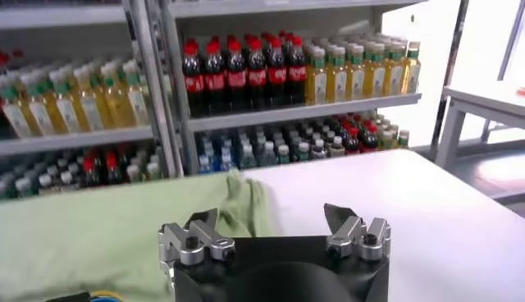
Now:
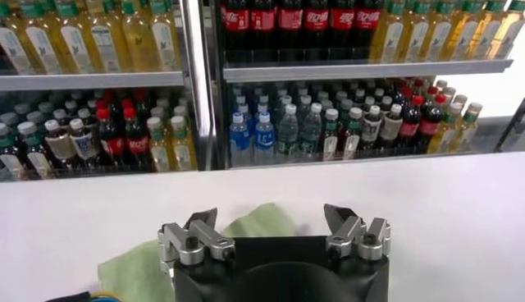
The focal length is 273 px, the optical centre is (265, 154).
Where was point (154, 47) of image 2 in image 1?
[131, 109]
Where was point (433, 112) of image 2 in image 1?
[369, 139]
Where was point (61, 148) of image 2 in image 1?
hidden
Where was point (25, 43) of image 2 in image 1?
[27, 116]
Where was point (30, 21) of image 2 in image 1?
[32, 99]
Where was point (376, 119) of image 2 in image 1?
[322, 150]
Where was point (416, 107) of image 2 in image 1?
[353, 136]
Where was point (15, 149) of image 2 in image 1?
hidden
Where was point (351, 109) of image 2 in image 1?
[300, 144]
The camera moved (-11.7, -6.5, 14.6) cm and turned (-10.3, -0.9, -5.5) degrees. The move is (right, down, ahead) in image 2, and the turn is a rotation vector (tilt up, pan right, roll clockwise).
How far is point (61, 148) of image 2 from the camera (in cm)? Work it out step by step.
In image 1: hidden, so can't triangulate
Depth ≈ 79.9 cm
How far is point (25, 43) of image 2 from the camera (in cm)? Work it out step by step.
In image 1: (27, 116)
Lens distortion: small
With the camera's turn undone = (27, 116) rotated by (10.3, 0.9, 5.5) degrees = (30, 41)
Shift in x = 30 − 25 = 5 px, too small to triangulate
Depth ≈ 66.2 cm
